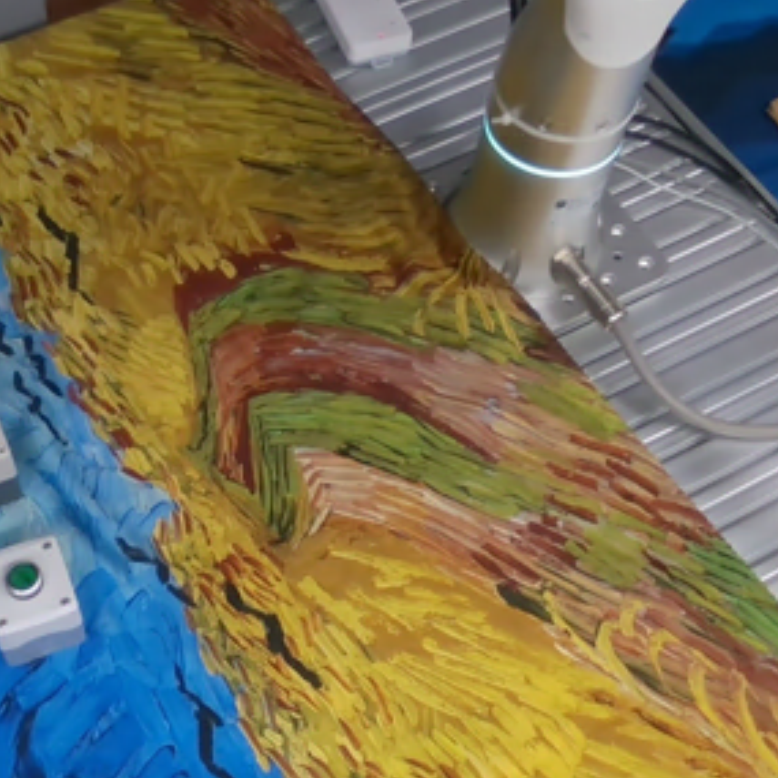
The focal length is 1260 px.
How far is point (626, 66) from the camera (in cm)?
100.0
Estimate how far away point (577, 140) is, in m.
1.064
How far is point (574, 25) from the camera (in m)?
0.962
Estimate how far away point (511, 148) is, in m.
1.103
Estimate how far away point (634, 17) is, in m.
0.949
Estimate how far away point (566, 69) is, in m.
1.003
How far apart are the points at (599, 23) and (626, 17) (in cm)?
2.0
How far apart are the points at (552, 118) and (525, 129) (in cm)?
3.1
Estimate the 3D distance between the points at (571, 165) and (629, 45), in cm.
13.2
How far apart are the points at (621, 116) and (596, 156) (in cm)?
4.4
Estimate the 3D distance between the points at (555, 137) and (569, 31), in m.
0.112
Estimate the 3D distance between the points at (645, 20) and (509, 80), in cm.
13.3
